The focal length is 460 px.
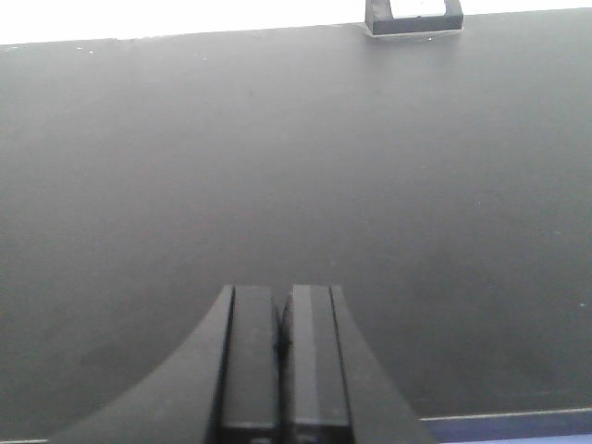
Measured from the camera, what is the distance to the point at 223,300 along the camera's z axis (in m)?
0.108

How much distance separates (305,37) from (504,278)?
0.585 metres

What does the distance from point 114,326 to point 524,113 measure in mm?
458

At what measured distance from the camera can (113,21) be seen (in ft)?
2.815

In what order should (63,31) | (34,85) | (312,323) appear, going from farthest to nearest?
1. (63,31)
2. (34,85)
3. (312,323)

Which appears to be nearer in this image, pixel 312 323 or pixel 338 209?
pixel 312 323

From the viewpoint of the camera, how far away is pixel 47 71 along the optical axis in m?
0.717

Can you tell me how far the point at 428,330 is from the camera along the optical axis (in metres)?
0.274

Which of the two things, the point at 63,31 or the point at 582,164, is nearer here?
the point at 582,164

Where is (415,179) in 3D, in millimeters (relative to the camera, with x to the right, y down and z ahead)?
(115, -19, 405)

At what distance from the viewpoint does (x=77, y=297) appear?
1.011ft

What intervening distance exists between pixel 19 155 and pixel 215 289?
319 millimetres

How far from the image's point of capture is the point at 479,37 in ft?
2.427

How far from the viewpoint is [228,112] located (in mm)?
558

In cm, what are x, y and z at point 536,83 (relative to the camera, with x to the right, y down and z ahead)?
(30.9, -14.6, 56.8)

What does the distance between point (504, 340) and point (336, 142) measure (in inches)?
10.14

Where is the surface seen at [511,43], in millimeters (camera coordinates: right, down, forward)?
(349, -244, 711)

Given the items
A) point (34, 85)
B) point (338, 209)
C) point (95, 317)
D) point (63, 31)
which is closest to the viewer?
point (95, 317)

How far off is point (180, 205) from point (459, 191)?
0.237m

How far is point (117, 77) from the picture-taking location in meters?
0.689

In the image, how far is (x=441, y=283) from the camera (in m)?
0.297

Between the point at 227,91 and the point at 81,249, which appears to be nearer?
the point at 81,249

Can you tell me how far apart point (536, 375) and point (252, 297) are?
0.213 meters
